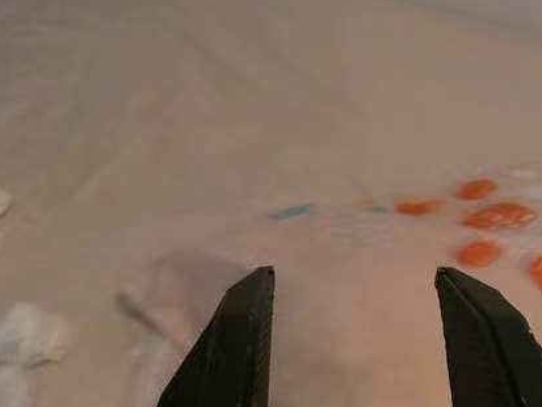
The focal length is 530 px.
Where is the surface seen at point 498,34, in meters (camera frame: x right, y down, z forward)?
(0.352, -0.262, 0.814)

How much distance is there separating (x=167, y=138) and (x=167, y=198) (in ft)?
0.315

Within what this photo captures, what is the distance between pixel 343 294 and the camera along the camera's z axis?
286 mm

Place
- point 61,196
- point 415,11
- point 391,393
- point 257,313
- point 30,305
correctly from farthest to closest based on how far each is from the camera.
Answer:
point 415,11
point 61,196
point 30,305
point 391,393
point 257,313

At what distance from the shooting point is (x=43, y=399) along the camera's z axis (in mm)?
348

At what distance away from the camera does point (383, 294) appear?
28.1 centimetres

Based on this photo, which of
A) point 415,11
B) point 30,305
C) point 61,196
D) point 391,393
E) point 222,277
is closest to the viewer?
point 391,393

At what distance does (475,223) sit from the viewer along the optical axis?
32.3 cm

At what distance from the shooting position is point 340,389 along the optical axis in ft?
0.821

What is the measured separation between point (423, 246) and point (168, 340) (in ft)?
0.594

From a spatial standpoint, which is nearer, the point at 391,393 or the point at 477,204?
the point at 391,393

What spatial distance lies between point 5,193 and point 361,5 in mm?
611

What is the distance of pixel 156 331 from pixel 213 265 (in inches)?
2.95

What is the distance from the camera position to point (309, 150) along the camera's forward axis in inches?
22.45

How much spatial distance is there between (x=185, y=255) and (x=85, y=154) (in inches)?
9.48

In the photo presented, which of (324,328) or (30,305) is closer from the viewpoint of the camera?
(324,328)

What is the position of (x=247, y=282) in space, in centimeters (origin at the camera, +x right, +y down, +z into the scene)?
(-0.4, 1.5, 10.4)

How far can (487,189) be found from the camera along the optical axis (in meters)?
0.364

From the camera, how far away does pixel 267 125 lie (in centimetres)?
60.2

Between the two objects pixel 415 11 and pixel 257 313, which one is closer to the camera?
pixel 257 313

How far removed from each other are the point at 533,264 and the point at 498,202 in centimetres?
6.9

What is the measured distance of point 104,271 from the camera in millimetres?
429

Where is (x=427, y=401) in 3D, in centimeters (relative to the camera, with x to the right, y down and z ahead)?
(7.0, 8.9, 23.4)
